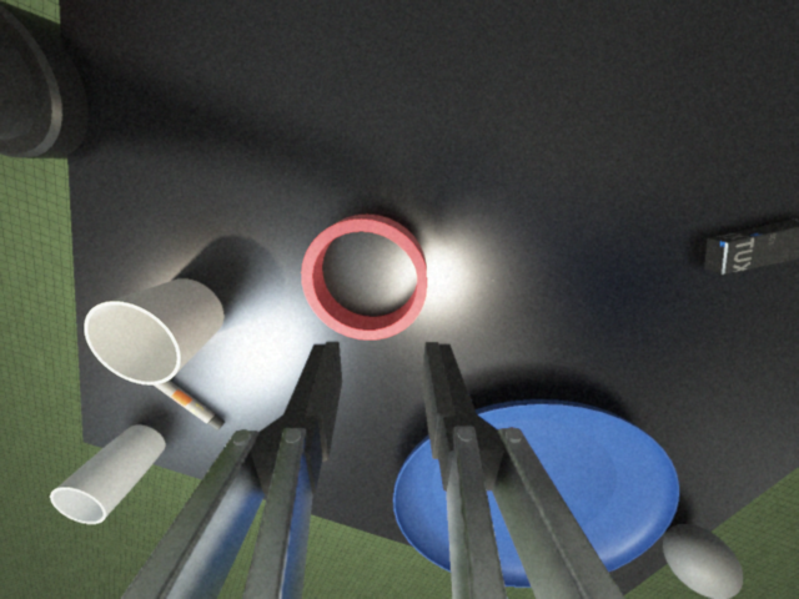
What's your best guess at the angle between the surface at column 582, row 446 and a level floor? 0°
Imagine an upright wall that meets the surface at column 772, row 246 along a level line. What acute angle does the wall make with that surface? 90°
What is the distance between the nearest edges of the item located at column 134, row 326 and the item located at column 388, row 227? 8 cm
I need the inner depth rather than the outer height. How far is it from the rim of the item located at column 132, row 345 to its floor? 6 cm
